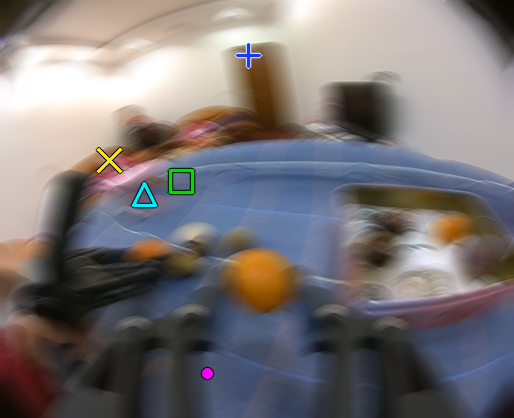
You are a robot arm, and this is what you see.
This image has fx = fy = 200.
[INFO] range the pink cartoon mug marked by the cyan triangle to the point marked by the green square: 10.5 cm
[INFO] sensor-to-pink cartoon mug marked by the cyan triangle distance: 29.7 cm
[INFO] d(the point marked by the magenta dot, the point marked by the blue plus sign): 464.9 cm
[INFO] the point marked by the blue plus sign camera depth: 305.5 cm
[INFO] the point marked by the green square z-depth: 38.9 cm
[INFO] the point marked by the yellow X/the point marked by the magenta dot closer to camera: the point marked by the magenta dot
